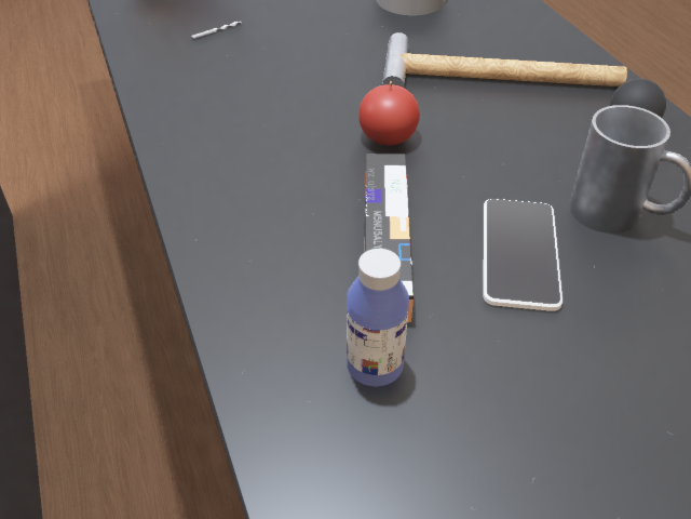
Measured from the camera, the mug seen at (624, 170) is 67.9 cm away.
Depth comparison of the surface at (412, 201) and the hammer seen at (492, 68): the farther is the hammer seen at (492, 68).
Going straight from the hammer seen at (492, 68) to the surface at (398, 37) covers 13.2 cm.
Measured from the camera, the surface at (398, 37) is 96.5 cm away.
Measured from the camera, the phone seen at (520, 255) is 69.7 cm away.
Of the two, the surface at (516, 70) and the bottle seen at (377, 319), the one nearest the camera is the bottle seen at (377, 319).
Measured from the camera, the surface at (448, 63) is 92.6 cm away.
